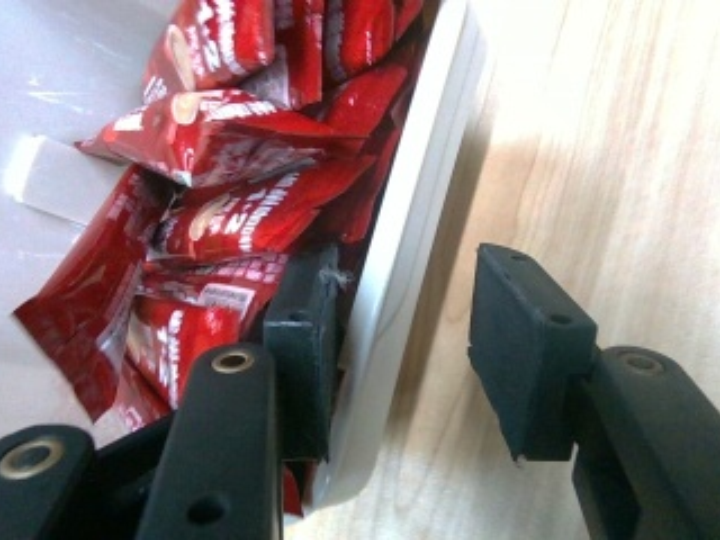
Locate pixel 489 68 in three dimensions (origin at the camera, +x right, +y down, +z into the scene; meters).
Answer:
(0.044, -0.068, 0.163)

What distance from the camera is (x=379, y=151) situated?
4.39 inches

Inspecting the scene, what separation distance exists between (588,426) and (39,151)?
0.635 ft

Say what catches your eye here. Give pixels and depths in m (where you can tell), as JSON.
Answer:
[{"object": "packets", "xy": [232, 203]}, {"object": "tray wall", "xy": [426, 169], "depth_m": 0.104}]

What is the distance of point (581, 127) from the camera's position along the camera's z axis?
140 millimetres

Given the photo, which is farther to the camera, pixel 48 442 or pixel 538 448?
pixel 538 448

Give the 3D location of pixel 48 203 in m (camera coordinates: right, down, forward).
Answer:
(-0.115, -0.025, 0.179)

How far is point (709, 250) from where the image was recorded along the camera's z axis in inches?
4.51

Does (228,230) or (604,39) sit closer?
(228,230)

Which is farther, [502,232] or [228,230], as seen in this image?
[502,232]

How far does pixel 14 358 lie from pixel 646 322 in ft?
0.625

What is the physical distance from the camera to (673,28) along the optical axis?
5.17 inches

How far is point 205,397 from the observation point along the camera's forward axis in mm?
66

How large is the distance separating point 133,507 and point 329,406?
31 millimetres

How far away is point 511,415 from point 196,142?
0.079 meters

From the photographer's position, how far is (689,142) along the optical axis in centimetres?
12.3

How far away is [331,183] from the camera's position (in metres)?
0.105

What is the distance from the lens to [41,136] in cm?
17.6
